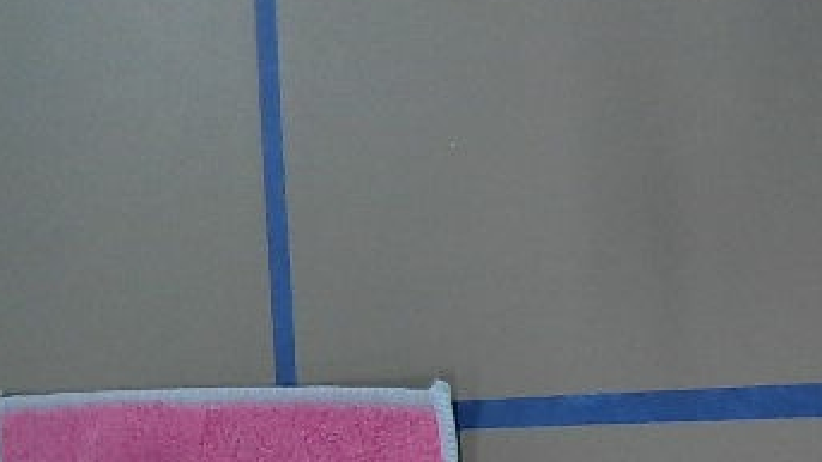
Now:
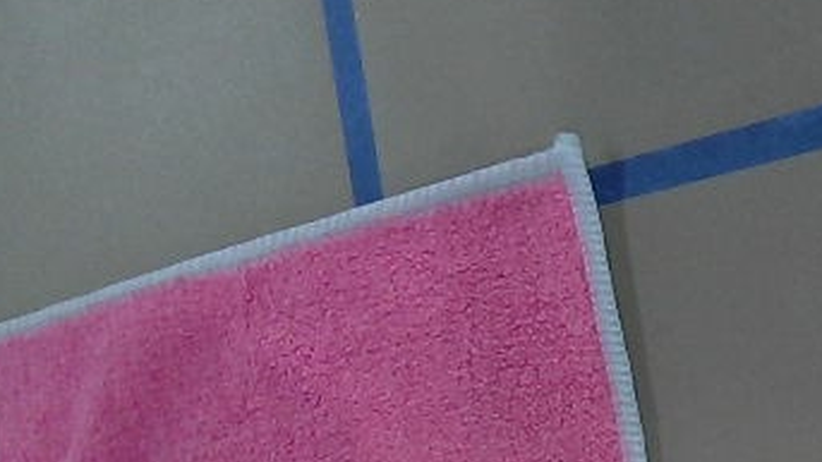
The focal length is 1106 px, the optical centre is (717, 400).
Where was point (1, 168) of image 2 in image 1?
[34, 277]
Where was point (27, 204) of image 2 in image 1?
[51, 311]
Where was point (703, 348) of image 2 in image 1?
out of view
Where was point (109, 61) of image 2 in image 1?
[124, 219]
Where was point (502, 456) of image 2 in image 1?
out of view
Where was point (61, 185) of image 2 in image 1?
[78, 304]
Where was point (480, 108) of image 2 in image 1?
[386, 338]
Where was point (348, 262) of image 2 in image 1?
[279, 426]
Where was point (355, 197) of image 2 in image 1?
[291, 378]
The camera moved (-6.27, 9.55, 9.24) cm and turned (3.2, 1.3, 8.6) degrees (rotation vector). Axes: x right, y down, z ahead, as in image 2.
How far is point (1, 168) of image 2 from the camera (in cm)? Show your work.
In image 1: (34, 277)
Lens distortion: small
Corrected for the turn = (34, 277) rotated by (-3.2, -1.3, -8.6) degrees = (-6, 444)
Parallax in y = 444 - 168 = 276 px
Pixels from centre = 444 - 400 = 44 px
Depth = (focal length * move down - pixels from centre * move ahead) / parallax = (1106 * 9.55 - 44 * 9.24) / 276 = (10562.3 - 406.56) / 276 = 10155.74 / 276 = 36.8 cm
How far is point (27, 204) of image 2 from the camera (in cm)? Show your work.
In image 1: (51, 311)
Lens distortion: small
Corrected for the turn = (51, 311) rotated by (-3.2, -1.3, -8.6) degrees = (15, 476)
Parallax in y = 476 - 204 = 272 px
Pixels from centre = 476 - 400 = 76 px
Depth = (focal length * move down - pixels from centre * move ahead) / parallax = (1106 * 9.55 - 76 * 9.24) / 272 = (10562.3 - 702.24) / 272 = 9860.06 / 272 = 36.3 cm
